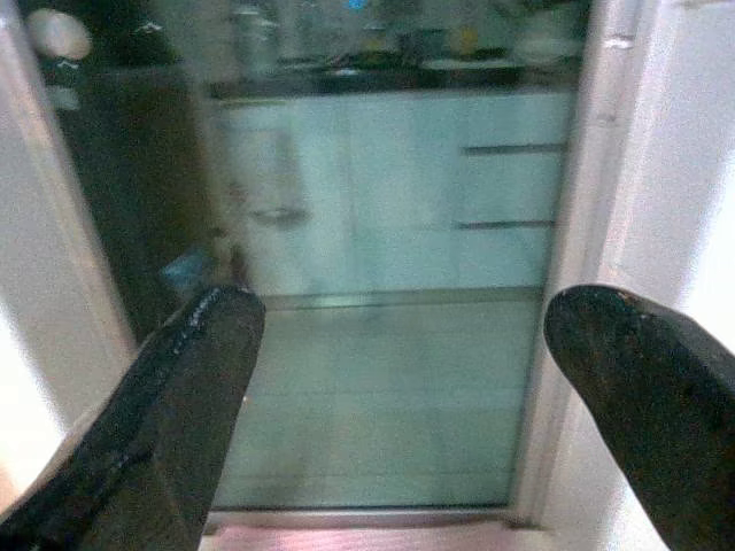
<question>Between the surface at (551, 162) and the surface at (586, 142), how far is it? [inches] A rough figure will do.</question>
<answer>Roughly 2 inches</answer>
<question>From where this photo was taken, how far away is the surface at (248, 514)? [inches] A rough figure will do.</question>
<answer>Roughly 35 inches</answer>
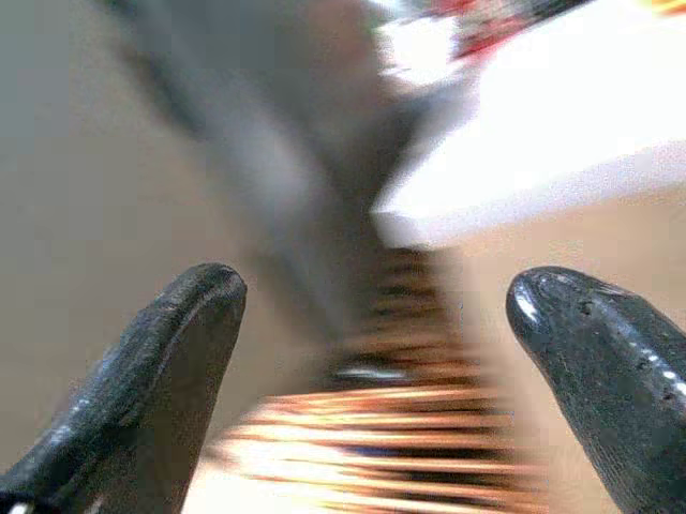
<question>Between the surface at (130, 327) and the surface at (570, 376), how far is it? [inches] A rough figure will do.</question>
<answer>Roughly 3 inches</answer>
<question>From where this photo was taken, how far away is the surface at (570, 376)? [inches] A rough figure will do.</question>
<answer>Roughly 3 inches</answer>
